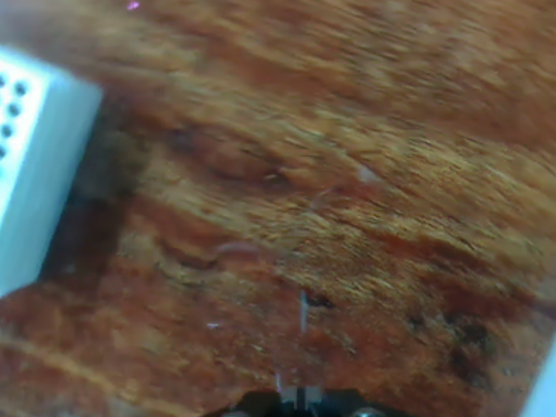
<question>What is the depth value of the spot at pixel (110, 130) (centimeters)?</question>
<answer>Approx. 38.6 centimeters.</answer>
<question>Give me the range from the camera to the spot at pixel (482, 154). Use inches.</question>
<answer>Approx. 14.5 inches.</answer>
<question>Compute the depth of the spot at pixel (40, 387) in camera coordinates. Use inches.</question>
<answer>Approx. 15.8 inches.</answer>
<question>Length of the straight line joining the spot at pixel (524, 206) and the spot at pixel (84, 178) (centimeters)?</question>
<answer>Approx. 24.3 centimeters.</answer>
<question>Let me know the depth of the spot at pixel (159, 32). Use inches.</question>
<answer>Approx. 14.9 inches.</answer>
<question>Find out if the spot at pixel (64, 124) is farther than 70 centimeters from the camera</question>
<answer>No.</answer>
